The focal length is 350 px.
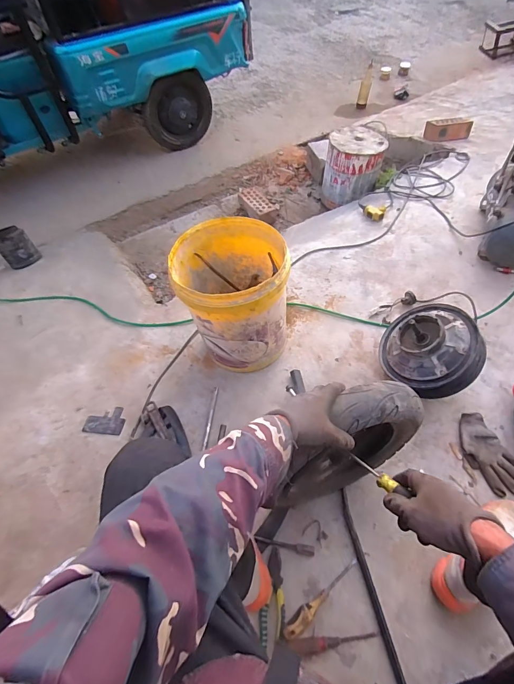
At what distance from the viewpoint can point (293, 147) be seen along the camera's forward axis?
6.814ft

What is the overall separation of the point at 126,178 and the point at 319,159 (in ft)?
3.439

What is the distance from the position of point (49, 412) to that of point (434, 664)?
3.612ft

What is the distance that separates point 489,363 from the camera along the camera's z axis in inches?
40.82

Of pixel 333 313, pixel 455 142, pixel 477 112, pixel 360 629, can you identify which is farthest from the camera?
pixel 477 112

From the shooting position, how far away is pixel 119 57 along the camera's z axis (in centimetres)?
158.7

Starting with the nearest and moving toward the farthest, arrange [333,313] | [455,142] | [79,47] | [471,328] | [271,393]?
[471,328] → [271,393] → [333,313] → [79,47] → [455,142]

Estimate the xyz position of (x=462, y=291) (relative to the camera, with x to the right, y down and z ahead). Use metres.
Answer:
(0.710, -0.177, 1.164)

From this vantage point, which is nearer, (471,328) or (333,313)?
(471,328)

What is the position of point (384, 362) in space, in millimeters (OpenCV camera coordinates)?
(370, 59, 993)

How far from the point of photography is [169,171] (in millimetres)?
2010

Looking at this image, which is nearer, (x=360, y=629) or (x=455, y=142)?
(x=360, y=629)

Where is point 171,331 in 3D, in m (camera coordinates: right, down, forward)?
(-0.289, -0.040, 1.207)

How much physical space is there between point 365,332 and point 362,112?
198.8 centimetres

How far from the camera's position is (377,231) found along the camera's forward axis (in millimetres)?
1386

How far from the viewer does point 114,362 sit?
1141 millimetres

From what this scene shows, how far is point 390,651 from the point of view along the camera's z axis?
2.261 ft

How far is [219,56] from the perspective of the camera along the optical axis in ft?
5.988

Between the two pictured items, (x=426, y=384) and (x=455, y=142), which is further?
(x=455, y=142)

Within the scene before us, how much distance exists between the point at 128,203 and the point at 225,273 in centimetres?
109.5

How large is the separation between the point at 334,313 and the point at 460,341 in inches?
16.29

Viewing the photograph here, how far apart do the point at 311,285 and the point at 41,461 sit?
3.210 feet

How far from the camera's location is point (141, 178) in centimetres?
192.4
